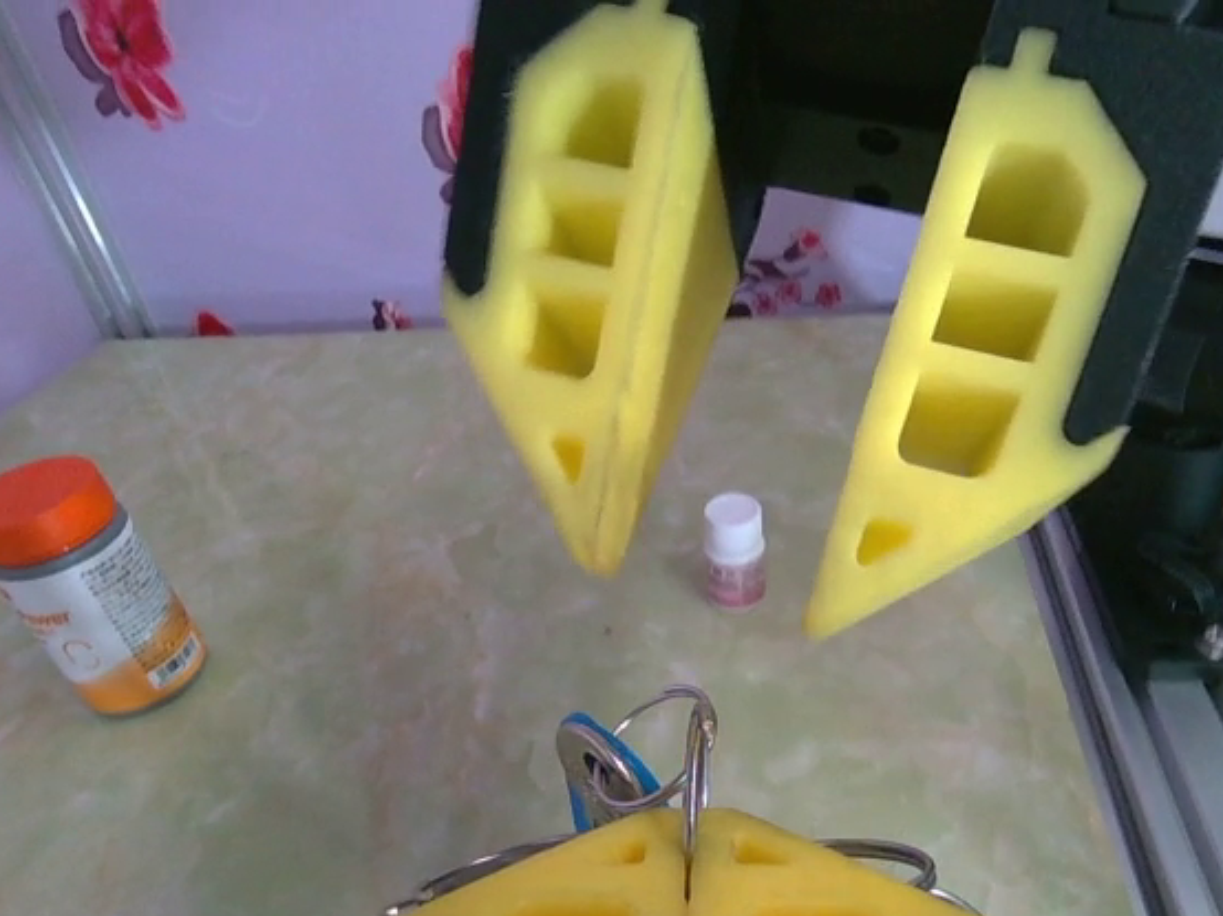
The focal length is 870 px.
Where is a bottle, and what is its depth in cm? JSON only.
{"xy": [62, 550], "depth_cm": 33.6}
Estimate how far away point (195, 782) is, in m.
0.36
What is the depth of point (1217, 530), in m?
0.39
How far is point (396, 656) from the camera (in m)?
0.41
